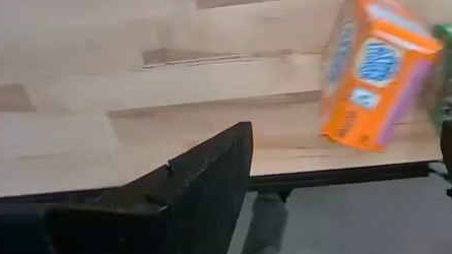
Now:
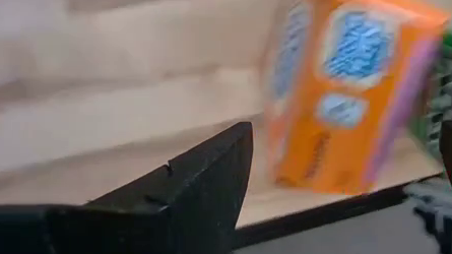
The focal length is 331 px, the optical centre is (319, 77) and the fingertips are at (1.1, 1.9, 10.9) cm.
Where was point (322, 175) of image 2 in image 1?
[350, 136]
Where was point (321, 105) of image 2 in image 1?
[353, 93]
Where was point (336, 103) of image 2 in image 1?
[362, 93]
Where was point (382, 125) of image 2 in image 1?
[389, 111]
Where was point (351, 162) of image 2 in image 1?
[369, 130]
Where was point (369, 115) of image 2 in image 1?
[381, 104]
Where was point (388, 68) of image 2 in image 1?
[395, 77]
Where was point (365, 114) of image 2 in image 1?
[378, 103]
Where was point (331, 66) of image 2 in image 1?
[361, 71]
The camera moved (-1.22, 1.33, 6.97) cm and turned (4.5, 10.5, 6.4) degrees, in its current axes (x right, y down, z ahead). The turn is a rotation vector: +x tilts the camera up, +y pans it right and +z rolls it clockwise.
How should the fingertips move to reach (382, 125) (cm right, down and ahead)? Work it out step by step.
In image 1: (389, 111)
Lens distortion: small
Without the rotation = (389, 111) rotated by (-4.5, -10.5, -6.4) degrees = (333, 132)
Parallax in x = 333 - 382 = -49 px
Pixels from centre = 333 - 319 = 14 px
Depth = (focal length * move right - pixels from centre * move ahead) / parallax = (331 * (-1.22) - 14 * 6.97) / (-49) = (-403.82 - 97.58) / (-49) = -501.4 / (-49) = 10.2 cm
Right of the camera = (x - centre x) * depth / focal length = (382 - 319) * 10.2 / 331 = 1.9 cm
Down from the camera = (y - centre y) * depth / focal length = (125 - 77) * 10.2 / 331 = 1.5 cm
From the fingertips = (right, down, depth) - fingertips = (1.9, 1.5, 10.2) - (1.1, 1.9, 10.9) = (0.8, -0.4, -0.7) cm
Would closing now pinch that exact spot? yes
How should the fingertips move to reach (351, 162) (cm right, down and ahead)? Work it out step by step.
In image 1: (369, 130)
Lens distortion: small
Without the rotation = (369, 130) rotated by (-4.5, -10.5, -6.4) degrees = (315, 154)
Parallax in x = 315 - 351 = -36 px
Pixels from centre = 315 - 319 = -4 px
Depth = (focal length * move right - pixels from centre * move ahead) / parallax = (331 * (-1.22) - (-4) * 6.97) / (-36) = (-403.82 - (-27.88)) / (-36) = -375.94 / (-36) = 10.4 cm
Right of the camera = (x - centre x) * depth / focal length = (351 - 319) * 10.4 / 331 = 1.0 cm
Down from the camera = (y - centre y) * depth / focal length = (162 - 77) * 10.4 / 331 = 2.7 cm
From the fingertips = (right, down, depth) - fingertips = (1.0, 2.7, 10.4) - (1.1, 1.9, 10.9) = (-0.1, 0.8, -0.5) cm
Would closing now pinch that exact spot? yes
